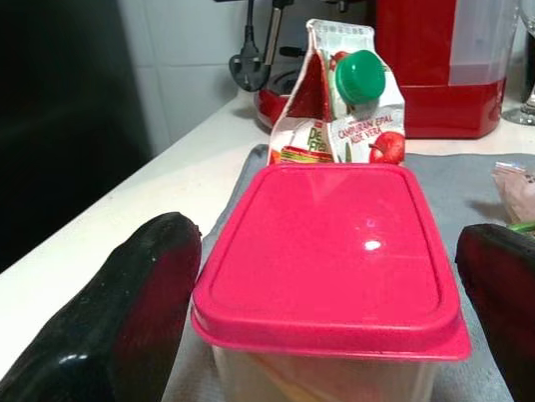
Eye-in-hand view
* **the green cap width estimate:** 3 cm
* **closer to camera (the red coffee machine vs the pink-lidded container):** The pink-lidded container
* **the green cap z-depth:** 22 cm
